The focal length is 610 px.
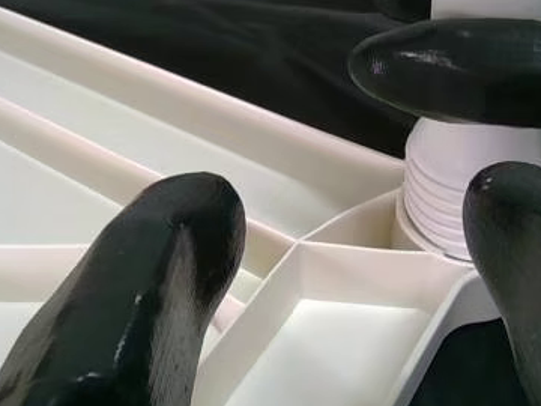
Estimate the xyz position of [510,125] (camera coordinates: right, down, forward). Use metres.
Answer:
(0.058, -0.018, 0.144)

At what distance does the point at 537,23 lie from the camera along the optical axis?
0.140 metres

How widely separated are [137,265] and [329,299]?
5.30 inches

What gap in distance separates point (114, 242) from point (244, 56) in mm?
257

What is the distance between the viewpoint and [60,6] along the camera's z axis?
0.373 metres

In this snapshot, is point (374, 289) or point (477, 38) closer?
point (477, 38)

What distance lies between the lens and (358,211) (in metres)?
0.214

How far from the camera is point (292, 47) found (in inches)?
12.75

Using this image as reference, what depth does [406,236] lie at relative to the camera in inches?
7.75

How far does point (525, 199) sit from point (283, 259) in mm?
114

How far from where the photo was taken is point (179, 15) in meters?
0.359

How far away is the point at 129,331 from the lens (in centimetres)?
6.3

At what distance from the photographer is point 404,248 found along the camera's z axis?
0.203m

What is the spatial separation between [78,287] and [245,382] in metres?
0.122

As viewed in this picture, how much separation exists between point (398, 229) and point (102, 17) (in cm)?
24.3

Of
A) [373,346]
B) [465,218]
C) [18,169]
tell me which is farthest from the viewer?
[18,169]

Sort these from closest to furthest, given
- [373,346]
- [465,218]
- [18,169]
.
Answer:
[465,218] → [373,346] → [18,169]

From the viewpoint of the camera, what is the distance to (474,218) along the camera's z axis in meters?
0.098

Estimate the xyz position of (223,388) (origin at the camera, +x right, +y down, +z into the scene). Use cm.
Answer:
(-1.3, 5.2, 17.7)

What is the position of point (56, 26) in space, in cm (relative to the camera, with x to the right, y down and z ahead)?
(-12.3, -10.1, 35.1)

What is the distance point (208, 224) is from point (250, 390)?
10.4 cm

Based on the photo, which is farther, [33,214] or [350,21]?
[350,21]

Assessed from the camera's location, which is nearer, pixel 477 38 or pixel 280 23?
pixel 477 38
